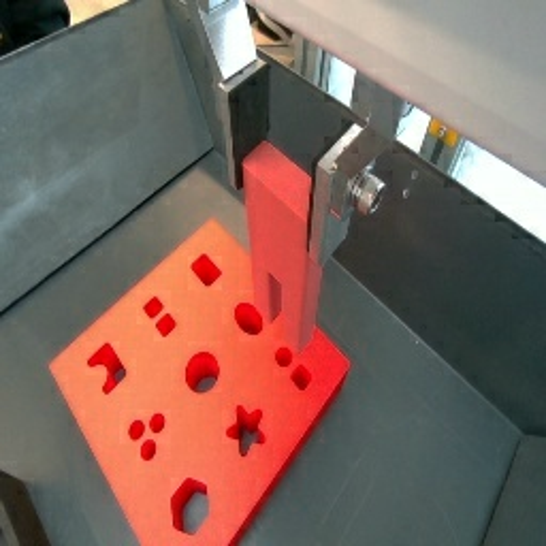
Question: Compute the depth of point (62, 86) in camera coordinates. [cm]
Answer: 47.1

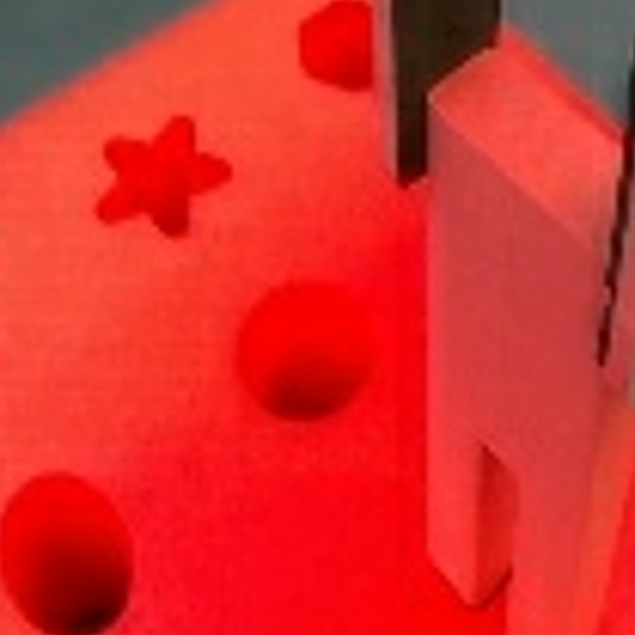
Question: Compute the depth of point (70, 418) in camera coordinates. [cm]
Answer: 24.5

